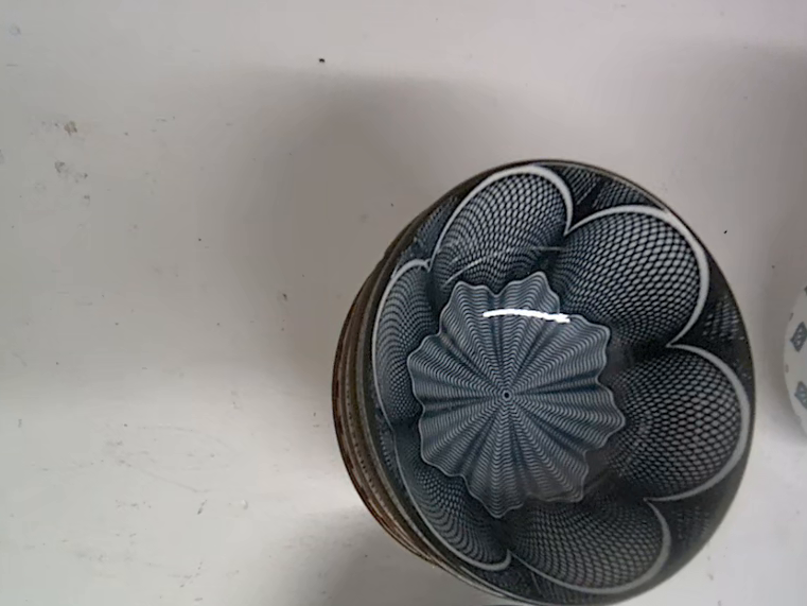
the floral bowl located at (540, 368) z distance from camera (cm) = 23.8
the floral bowl located at (540, 368) grip opening (cm) = 11.6
